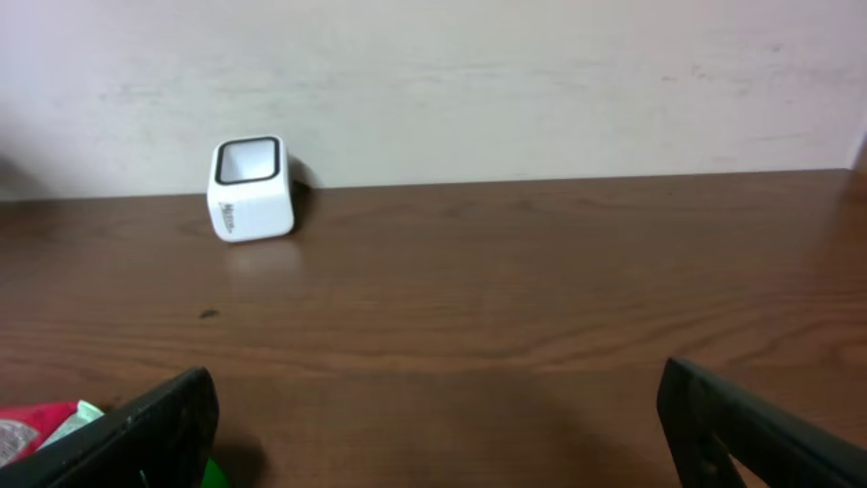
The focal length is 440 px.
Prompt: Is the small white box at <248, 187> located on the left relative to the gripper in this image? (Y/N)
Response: Y

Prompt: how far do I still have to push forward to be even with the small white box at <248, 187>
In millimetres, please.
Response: 377 millimetres or so.

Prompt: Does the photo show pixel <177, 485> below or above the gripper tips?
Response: In the photo, pixel <177, 485> is below the gripper tips.

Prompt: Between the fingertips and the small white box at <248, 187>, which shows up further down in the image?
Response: The fingertips are further down in the image.

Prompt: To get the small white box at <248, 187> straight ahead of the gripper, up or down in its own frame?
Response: Shift down.

